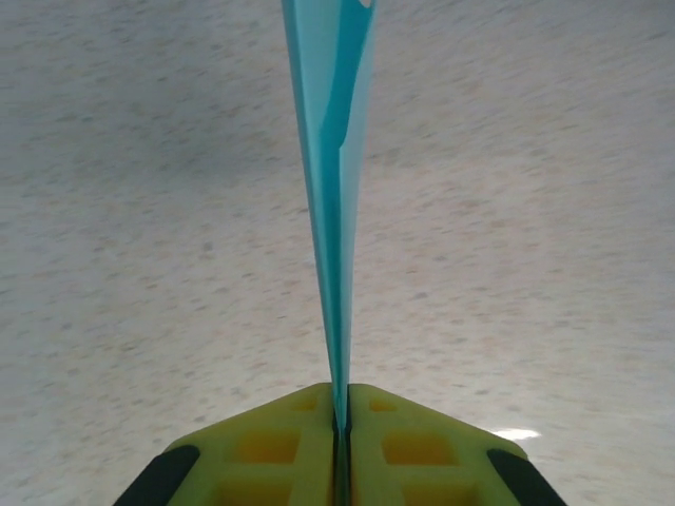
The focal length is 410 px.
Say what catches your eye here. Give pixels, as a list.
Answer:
- folded paper (335, 189)

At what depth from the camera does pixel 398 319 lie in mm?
260

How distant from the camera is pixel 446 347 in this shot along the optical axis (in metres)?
0.263

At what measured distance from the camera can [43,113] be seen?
0.803ft

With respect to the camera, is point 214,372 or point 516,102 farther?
point 516,102

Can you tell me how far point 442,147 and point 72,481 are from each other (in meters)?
0.305

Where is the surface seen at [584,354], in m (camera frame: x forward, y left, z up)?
(0.271, -0.165, -0.068)

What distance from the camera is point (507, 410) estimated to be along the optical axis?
0.870ft

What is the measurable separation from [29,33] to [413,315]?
291 millimetres

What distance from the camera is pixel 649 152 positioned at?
0.914 feet

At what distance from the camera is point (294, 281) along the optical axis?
0.255 meters

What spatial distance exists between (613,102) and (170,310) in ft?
1.056

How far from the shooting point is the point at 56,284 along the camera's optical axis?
0.243 m

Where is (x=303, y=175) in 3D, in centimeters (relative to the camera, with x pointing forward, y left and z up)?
(25.8, 2.1, 4.8)

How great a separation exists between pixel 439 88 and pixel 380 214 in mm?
92

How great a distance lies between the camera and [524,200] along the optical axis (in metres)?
0.270
